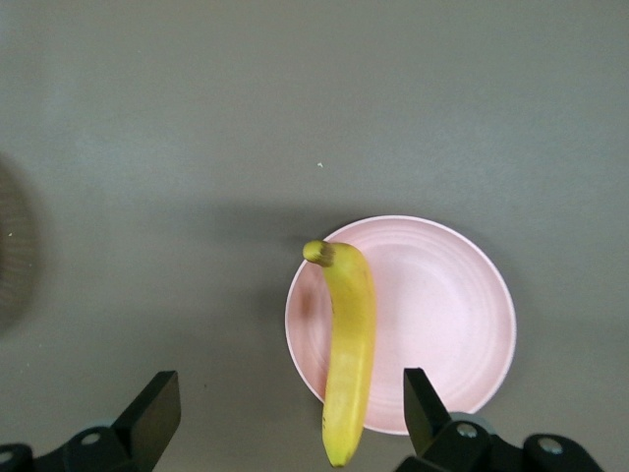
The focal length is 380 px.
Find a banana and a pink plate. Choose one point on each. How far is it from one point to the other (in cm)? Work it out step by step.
Banana: at (344, 263), depth ≈ 30.9 cm
Pink plate: at (446, 314), depth ≈ 33.9 cm
Offset across the image ≈ 10.5 cm
Depth offset = 33.9 − 30.9 = 3.0 cm
Straight-line distance = √(offset across the image² + depth offset²) = √(10.5² + 3.0²) = 10.9 cm
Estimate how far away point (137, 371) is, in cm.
42.1
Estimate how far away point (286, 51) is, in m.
0.35
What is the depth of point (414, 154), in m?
0.34
